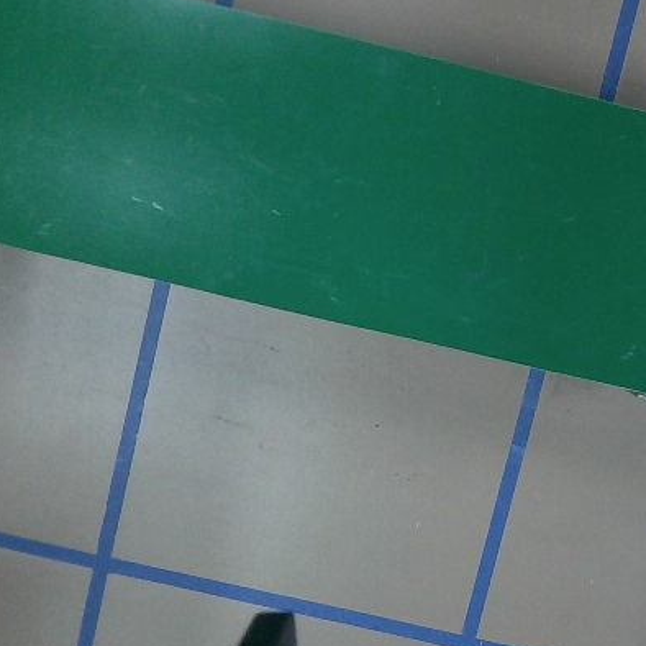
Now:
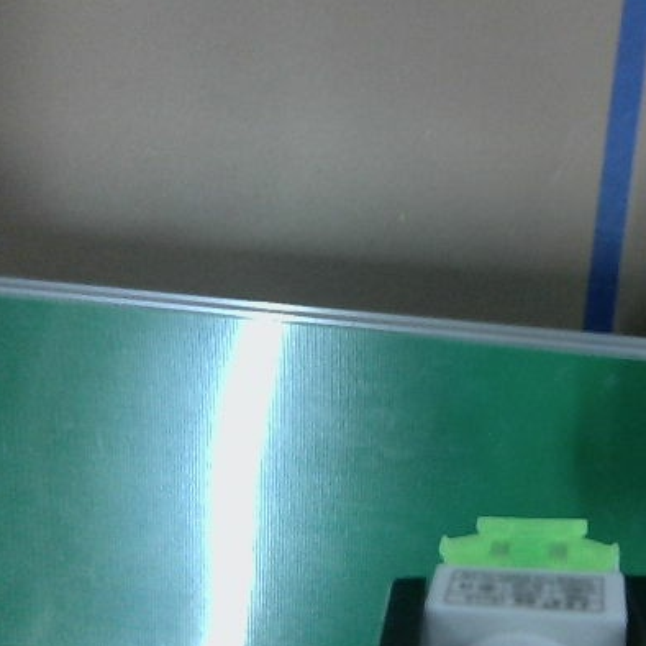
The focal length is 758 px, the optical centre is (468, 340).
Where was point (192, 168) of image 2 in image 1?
[376, 10]
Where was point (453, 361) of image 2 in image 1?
[549, 104]
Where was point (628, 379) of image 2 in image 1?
[632, 124]
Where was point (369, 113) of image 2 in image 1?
out of view
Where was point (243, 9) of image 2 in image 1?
out of view
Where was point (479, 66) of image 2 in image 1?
out of view
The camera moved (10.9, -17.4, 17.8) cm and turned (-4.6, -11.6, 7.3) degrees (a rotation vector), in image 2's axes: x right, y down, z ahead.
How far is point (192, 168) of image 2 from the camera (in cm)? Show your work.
In image 1: (376, 10)
Lens distortion: small
With the camera's turn undone = (376, 10) rotated by (4.6, 11.6, -7.3) degrees = (483, -56)
Disparity in x = 483 - 192 = 291 px
Pixels from centre = 483 - 468 = 15 px
Depth = (focal length * move right - pixels from centre * move ahead) / disparity = (758 * 10.9 - 15 * 17.8) / 291 = (8262.2 - 267) / 291 = 7995.2 / 291 = 27.5 cm
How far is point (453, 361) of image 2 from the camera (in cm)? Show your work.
In image 1: (549, 104)
Lens distortion: small
With the camera's turn undone = (549, 104) rotated by (4.6, 11.6, -7.3) degrees = (677, 5)
Disparity in y = 5 - 361 = -356 px
Pixels from centre = 5 - 340 = -335 px
Depth = (focal length * move down - pixels from centre * move ahead) / disparity = (758 * (-17.4) - (-335) * 17.8) / (-356) = (-13189.2 - (-5963)) / (-356) = -7226.2 / (-356) = 20.3 cm
